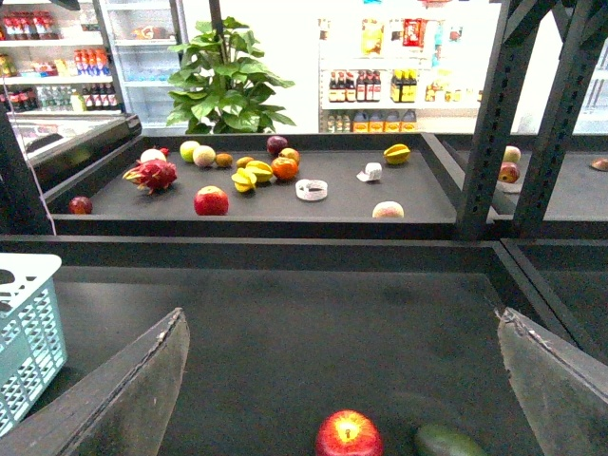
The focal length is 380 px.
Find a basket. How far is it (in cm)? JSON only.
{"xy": [32, 344], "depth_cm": 54.7}
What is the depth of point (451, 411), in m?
0.530
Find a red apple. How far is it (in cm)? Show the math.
Pixel: (212, 199)
Edge pixels: (194, 200), (228, 200)
Size in the image = 228 - 194 = 34 px
Physical size: about 9.0 cm
Depth = focal length * physical size / size in the image = 380 * 9.0 / 34 = 100.6 cm
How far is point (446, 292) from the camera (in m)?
0.748
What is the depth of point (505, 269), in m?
0.728
